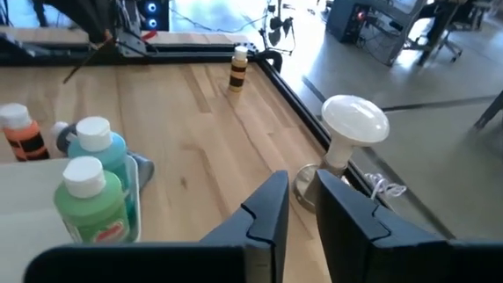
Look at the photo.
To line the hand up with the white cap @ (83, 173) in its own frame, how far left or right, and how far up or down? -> It's 16.6 cm left and 5.1 cm down in the gripper's frame.
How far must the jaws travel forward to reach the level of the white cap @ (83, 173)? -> It's 10.4 cm.
